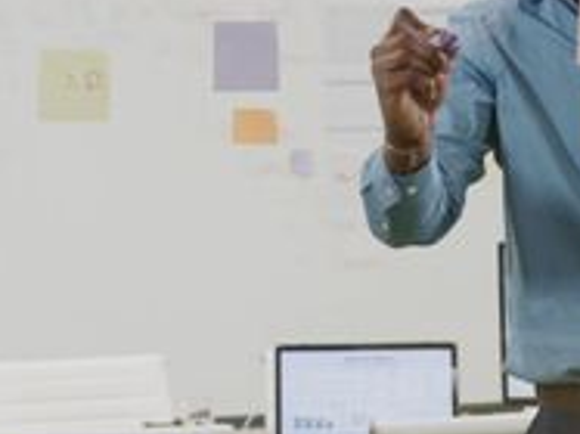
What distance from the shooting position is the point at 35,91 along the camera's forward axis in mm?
3688

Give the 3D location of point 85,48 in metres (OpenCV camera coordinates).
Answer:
(-0.31, -0.26, 3.69)

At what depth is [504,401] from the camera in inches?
151

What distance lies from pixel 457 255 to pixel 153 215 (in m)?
0.49

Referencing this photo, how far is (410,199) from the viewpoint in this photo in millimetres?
3546

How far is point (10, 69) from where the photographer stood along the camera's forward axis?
367 centimetres

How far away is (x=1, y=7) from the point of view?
3.66 metres

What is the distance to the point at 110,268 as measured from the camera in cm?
380

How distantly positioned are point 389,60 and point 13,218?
0.63m

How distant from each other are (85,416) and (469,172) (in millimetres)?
698

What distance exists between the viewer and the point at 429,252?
3674 millimetres

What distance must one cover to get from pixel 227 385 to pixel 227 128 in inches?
16.6

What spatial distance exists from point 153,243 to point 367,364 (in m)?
0.41

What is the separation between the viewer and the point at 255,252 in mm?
3809

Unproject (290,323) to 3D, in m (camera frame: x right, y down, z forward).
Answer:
(0.00, 0.17, 3.83)

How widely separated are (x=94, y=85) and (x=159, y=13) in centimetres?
15

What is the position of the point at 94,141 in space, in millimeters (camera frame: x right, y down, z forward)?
(-301, -117, 3727)

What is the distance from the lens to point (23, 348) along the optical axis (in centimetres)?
379
